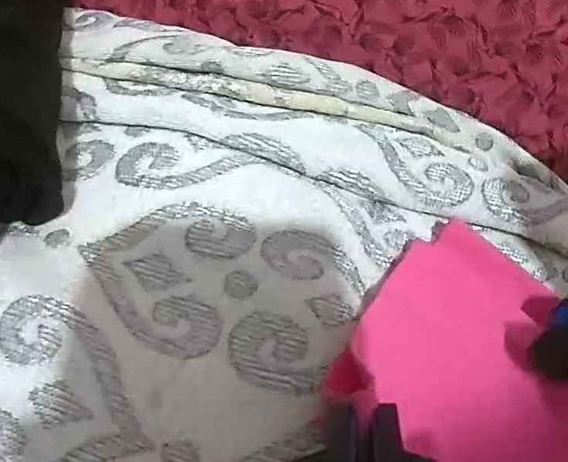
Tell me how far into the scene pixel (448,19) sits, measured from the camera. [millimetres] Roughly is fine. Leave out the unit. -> 223
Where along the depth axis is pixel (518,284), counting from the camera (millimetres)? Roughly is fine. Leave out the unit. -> 202
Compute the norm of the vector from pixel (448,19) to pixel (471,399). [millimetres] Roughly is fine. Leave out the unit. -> 189
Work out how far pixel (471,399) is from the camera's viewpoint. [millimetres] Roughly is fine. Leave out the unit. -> 164
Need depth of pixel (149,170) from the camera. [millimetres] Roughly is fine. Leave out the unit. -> 212
